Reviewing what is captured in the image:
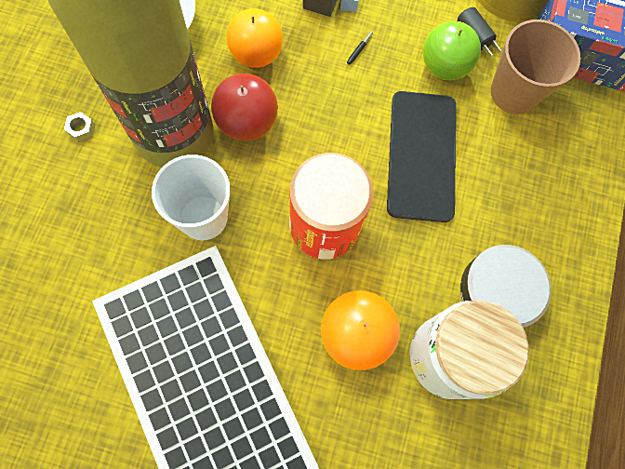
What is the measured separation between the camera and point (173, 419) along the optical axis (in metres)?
0.533

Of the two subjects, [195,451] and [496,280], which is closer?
[195,451]

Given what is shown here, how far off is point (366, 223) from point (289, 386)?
0.186m

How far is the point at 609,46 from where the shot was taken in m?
0.609

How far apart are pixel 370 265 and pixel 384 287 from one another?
0.027 meters

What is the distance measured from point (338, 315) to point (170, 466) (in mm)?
203

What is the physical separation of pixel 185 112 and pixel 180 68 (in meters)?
0.060

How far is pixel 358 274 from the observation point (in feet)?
1.955

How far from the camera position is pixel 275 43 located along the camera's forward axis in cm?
62.2

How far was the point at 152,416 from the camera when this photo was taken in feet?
1.748

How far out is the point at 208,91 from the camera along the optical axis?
0.649 metres

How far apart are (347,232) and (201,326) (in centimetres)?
17.4

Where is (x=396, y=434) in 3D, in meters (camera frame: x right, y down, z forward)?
(0.081, 0.193, 0.552)

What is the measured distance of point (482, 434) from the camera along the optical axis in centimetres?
55.5

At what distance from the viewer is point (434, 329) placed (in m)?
0.491

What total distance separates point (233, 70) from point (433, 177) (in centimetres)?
25.8

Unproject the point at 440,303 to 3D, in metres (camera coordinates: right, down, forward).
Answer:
(0.132, 0.072, 0.590)

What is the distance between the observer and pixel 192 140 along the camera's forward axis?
58.3 centimetres

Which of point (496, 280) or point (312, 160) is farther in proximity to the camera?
point (496, 280)

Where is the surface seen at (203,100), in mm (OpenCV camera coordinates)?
(-106, -131, 561)
